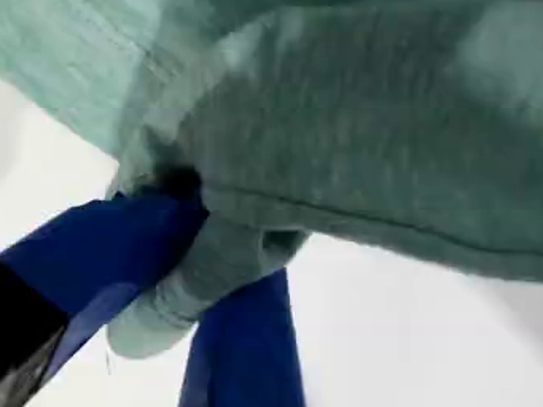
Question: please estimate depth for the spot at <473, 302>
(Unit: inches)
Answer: 7.1

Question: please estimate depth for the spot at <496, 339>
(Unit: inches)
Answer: 7.2

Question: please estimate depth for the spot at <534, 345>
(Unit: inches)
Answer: 7.0

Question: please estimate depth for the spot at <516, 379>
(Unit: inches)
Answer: 7.2

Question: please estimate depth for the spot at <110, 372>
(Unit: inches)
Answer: 11.0

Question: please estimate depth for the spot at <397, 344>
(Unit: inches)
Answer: 7.8

